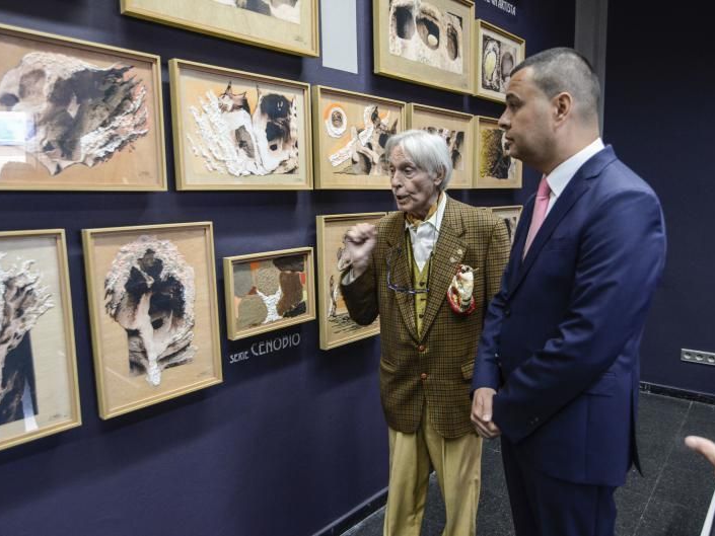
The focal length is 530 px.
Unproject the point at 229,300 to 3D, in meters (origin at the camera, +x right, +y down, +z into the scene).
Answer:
(-0.46, 0.12, 1.90)

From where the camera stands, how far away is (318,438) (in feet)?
7.74

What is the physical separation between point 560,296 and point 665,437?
2763 millimetres

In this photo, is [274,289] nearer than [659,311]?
Yes

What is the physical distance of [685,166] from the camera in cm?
392

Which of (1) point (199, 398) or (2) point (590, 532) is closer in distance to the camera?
(2) point (590, 532)

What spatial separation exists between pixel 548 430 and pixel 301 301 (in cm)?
114

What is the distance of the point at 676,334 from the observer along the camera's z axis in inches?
161

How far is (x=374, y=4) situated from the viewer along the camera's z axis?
7.68 ft

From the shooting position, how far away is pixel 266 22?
189 cm

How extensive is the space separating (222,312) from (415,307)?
2.32 ft

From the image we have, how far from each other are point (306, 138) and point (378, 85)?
0.58 meters

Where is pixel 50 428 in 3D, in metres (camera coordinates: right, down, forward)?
(-0.86, 0.45, 1.49)

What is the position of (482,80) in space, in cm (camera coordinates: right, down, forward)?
(74, -111, 310)

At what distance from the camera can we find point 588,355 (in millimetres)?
1217

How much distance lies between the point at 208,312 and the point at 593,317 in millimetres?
1252

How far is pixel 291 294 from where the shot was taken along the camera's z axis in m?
2.13

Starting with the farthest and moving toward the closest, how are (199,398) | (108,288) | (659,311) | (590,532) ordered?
(659,311)
(199,398)
(108,288)
(590,532)

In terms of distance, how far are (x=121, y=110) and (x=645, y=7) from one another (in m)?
4.05

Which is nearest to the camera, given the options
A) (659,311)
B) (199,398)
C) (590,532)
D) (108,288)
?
(590,532)

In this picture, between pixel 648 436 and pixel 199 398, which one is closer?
pixel 199 398

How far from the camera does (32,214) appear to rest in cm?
144

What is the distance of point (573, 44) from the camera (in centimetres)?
416
